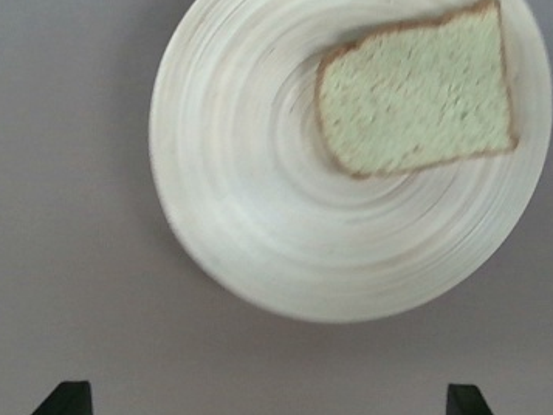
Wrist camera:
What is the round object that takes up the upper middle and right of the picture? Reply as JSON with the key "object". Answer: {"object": "plate"}
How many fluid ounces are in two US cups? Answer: Two US cups hold 16 US fluid ounces.
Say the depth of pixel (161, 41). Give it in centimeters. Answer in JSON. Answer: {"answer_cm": 43}
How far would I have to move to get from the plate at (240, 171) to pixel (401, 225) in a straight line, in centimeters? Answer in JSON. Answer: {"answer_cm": 14}
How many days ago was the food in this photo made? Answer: The photo can't show how many days ago it was made, so I can't tell.
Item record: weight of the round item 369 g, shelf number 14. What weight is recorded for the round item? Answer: The recorded weight is 369 g.
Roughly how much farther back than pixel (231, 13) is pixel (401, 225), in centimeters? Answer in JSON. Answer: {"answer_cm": 9}
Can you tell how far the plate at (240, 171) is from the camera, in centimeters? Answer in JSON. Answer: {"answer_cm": 46}
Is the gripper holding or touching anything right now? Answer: No, the gripper's two dark fingertips at the bottom edge don't appear to be holding or touching anything.
